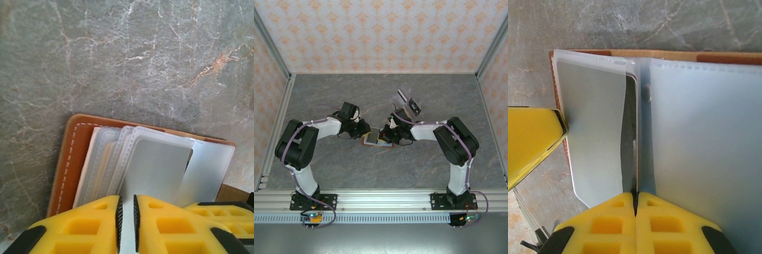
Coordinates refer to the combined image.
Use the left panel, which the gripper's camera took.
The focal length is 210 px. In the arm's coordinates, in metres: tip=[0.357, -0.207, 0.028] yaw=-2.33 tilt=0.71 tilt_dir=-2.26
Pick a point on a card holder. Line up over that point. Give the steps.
Card holder: pixel (64, 164)
Where the gripper would land: (121, 199)
Error right in the image ≈ -0.021 m
Error up in the image ≈ 0.025 m
Image right, in the arm's axes = (cos(yaw), sin(yaw)) = (cos(-2.33), sin(-2.33)) = (-0.688, -0.725)
Image up, in the arm's axes = (-sin(yaw), cos(yaw)) = (0.725, -0.688)
Move = error right * image right + error up * image up = -0.021 * (-0.688, -0.725) + 0.025 * (0.725, -0.688) = (0.033, -0.002) m
Goal = tip + move = (0.357, -0.207) + (0.033, -0.002) = (0.390, -0.209) m
Length of the move = sqrt(0.033^2 + (-0.002)^2) = 0.033 m
Lined up before the move (within 0.02 m)? 0.033 >= 0.02, so no
